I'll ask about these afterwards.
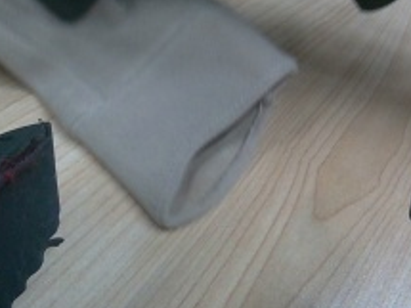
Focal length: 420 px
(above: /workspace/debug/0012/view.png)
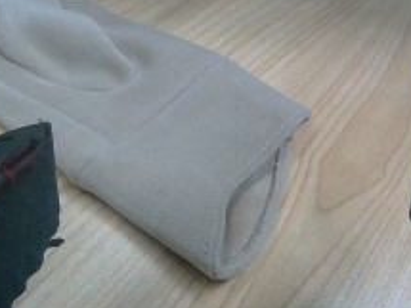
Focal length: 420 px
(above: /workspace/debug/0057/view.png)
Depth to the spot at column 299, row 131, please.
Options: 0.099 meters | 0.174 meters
0.174 meters
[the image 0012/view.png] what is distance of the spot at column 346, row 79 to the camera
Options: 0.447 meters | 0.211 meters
0.211 meters
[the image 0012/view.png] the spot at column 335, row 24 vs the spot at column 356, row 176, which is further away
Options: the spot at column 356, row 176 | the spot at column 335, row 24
the spot at column 335, row 24
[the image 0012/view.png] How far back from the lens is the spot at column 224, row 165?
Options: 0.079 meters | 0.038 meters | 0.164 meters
0.164 meters
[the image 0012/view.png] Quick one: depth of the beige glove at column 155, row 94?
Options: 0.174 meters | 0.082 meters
0.174 meters
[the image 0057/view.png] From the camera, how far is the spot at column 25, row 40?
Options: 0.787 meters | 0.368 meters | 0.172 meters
0.172 meters
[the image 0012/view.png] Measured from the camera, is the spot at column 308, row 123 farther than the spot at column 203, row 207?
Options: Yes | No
Yes
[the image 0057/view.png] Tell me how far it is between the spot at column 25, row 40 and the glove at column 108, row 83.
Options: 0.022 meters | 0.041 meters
0.041 meters
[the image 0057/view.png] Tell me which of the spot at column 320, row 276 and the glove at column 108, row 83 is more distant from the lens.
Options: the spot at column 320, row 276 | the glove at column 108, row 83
the glove at column 108, row 83
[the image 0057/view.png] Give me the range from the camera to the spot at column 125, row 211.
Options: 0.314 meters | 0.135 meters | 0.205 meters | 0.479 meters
0.135 meters
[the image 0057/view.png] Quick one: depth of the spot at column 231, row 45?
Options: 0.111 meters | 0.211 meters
0.211 meters
